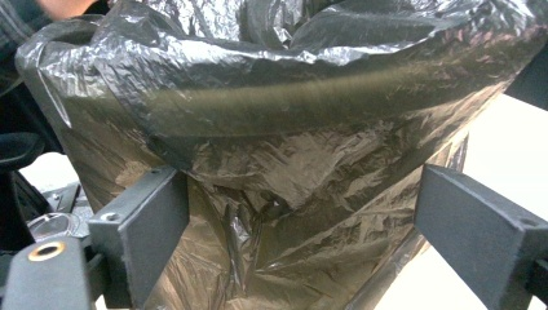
Pixel (71, 196) appears at a camera distance of 133cm.
The camera is separated from pixel (530, 113) by 39cm.
Relative to the camera, pixel (51, 233) sits at a depth of 115cm.
